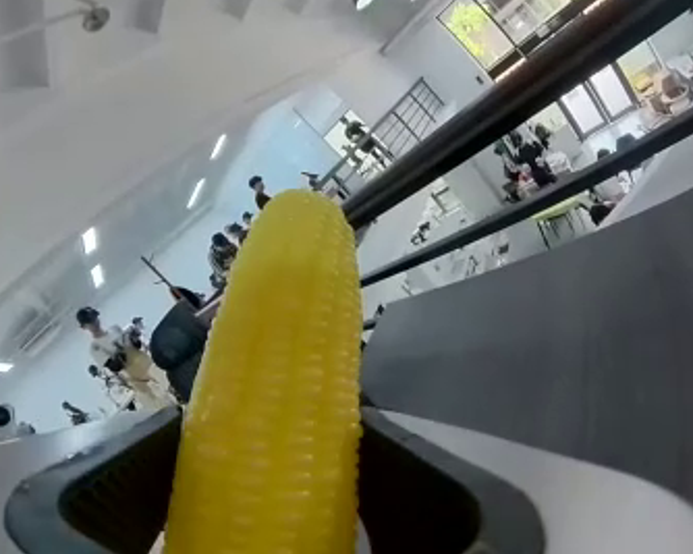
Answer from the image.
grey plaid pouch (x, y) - Not in view.
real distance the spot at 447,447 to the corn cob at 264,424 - 5 centimetres.
